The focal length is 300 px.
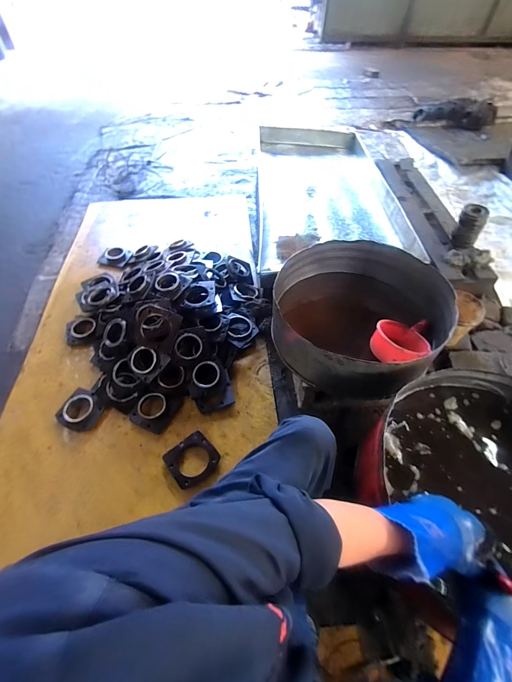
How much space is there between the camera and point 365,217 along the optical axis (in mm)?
1598

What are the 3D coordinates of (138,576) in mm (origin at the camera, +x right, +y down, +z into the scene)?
(-70, 140, 178)

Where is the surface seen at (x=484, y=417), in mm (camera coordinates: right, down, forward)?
(587, 196, 770)

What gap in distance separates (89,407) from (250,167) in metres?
1.876

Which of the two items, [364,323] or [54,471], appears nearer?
[54,471]

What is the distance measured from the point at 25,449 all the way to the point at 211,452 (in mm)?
669

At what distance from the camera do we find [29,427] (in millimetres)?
1106

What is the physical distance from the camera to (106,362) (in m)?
1.204

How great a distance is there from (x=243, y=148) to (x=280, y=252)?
51.07 inches

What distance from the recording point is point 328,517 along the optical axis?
34.0cm

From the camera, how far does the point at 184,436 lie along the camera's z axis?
42.04 inches

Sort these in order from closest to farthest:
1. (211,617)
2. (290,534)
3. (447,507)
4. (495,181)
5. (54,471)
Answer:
(211,617)
(290,534)
(447,507)
(54,471)
(495,181)

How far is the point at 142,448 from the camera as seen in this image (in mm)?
1042

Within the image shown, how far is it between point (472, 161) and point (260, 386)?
2.174m

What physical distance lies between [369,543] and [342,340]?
3.195ft

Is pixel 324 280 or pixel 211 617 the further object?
pixel 324 280

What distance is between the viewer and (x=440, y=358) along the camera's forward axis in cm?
114.5

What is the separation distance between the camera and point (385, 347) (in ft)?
2.940

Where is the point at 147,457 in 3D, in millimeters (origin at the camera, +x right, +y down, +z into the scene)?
(-369, 397, 1022)

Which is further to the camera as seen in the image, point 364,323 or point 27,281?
point 27,281

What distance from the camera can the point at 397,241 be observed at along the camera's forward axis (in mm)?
1428

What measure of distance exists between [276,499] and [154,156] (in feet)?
8.380

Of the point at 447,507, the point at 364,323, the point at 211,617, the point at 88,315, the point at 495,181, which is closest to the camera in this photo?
the point at 211,617
